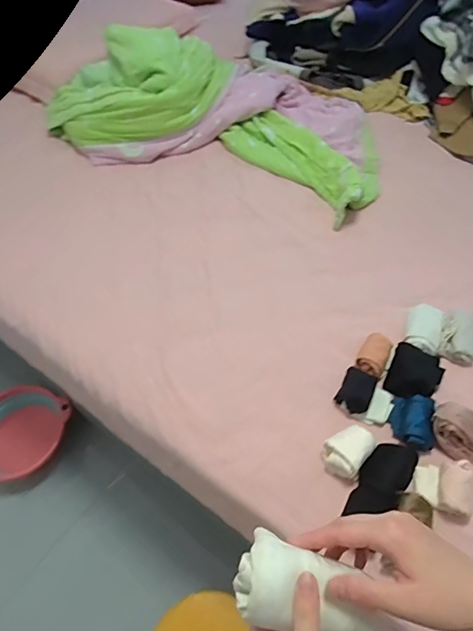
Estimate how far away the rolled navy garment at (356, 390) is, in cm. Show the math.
Edges: (369, 374), (349, 414)
Actual size ≈ 7.6 cm
Size in pixels = √((369 - 349)² + (414 - 374)²) = 45 px
Focal length ≈ 440 px
Depth = focal length × actual size / size in pixels = 440 × 7.6 / 45 = 74.3 cm
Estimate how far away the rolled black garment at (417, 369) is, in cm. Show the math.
Edges: (416, 347), (398, 397)
Actual size ≈ 9.2 cm
Size in pixels = √((416 - 398)² + (397 - 347)²) = 53 px
Depth = focal length × actual size / size in pixels = 440 × 9.2 / 53 = 76.4 cm
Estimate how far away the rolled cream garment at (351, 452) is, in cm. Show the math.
Edges: (361, 426), (333, 476)
Actual size ≈ 8.9 cm
Size in pixels = √((361 - 333)² + (476 - 426)²) = 57 px
Depth = focal length × actual size / size in pixels = 440 × 8.9 / 57 = 68.7 cm
